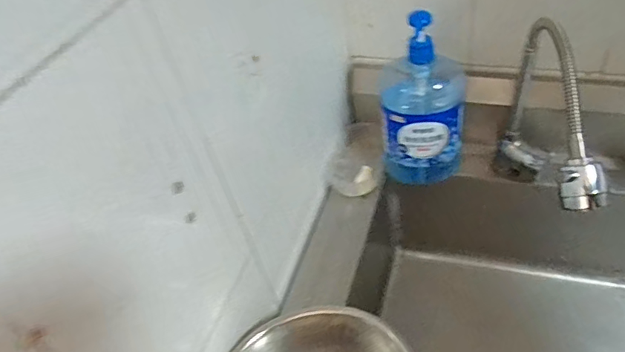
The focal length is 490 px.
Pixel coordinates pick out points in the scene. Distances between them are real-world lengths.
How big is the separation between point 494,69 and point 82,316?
63.6 centimetres

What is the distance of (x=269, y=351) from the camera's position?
0.533 metres

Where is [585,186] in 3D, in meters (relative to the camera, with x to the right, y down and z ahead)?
(0.279, 0.010, 0.462)

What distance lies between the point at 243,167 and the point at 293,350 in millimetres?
206

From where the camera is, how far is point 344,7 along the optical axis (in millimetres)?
744

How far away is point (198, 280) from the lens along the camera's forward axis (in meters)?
0.469

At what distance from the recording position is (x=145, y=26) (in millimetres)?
366

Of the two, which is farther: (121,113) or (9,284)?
(121,113)

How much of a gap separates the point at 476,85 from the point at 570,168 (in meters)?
0.320

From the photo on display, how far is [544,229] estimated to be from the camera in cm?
84.8

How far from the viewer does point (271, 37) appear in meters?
0.550

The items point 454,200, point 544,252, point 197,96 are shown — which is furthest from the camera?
point 454,200

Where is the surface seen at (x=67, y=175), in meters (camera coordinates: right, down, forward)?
(-0.142, 0.000, 0.317)

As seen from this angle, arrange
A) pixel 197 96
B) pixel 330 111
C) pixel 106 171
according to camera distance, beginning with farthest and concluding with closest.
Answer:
pixel 330 111
pixel 197 96
pixel 106 171

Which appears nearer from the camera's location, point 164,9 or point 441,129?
point 164,9

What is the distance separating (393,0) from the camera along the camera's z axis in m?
0.717

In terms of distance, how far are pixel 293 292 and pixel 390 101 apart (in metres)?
0.294

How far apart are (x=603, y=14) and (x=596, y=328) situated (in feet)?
1.637

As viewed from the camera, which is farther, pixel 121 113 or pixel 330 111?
pixel 330 111

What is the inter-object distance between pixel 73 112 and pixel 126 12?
0.080 meters

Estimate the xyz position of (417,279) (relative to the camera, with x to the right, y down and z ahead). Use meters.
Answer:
(0.197, 0.192, 0.888)

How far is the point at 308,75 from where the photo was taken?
0.683 m

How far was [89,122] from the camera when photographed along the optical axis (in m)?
0.328
